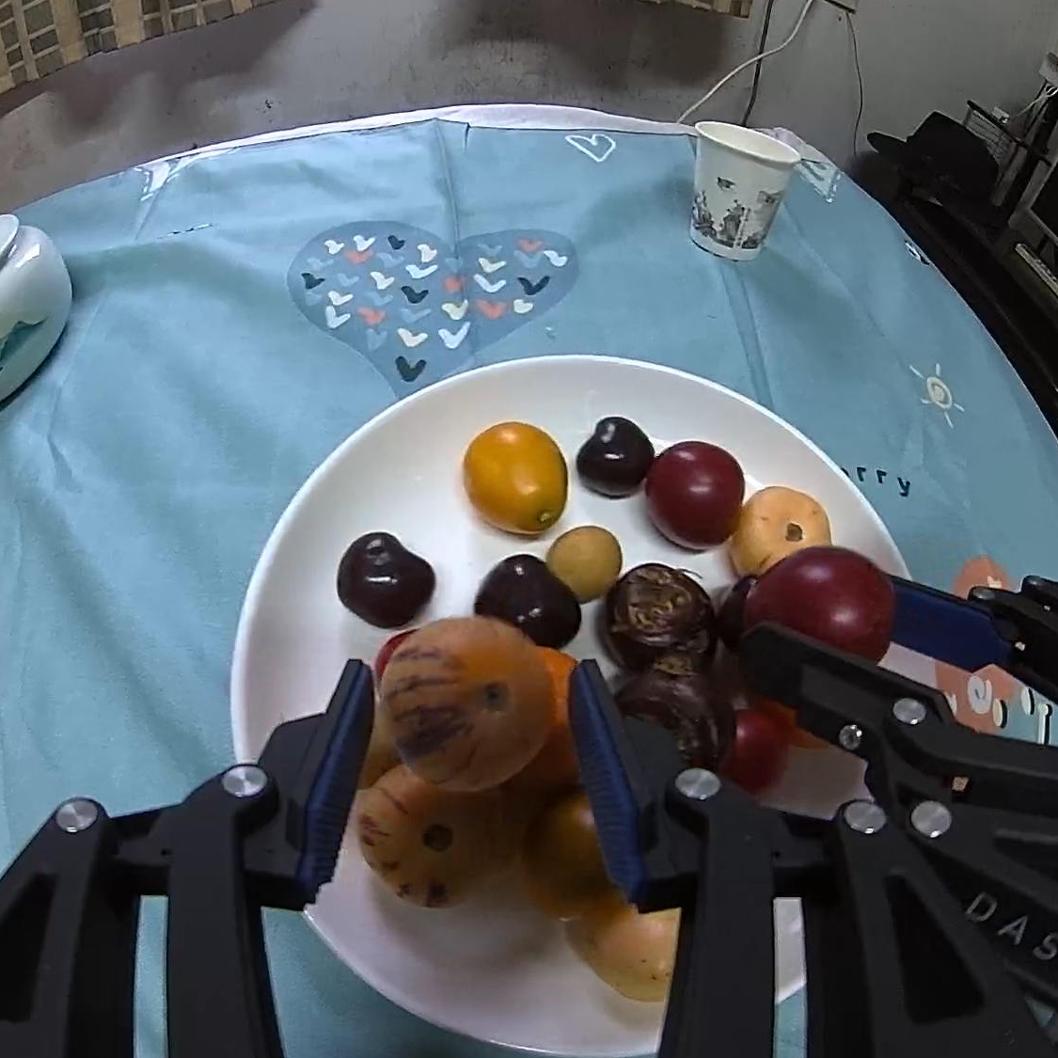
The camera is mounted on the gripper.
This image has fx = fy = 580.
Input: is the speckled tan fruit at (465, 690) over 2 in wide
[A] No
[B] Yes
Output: A
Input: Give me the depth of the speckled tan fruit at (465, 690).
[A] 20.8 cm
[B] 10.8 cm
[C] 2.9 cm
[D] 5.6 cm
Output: B
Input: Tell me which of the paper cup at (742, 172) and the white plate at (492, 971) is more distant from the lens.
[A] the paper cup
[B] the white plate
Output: A
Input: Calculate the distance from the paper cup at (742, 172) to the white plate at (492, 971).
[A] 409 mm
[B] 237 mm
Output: A
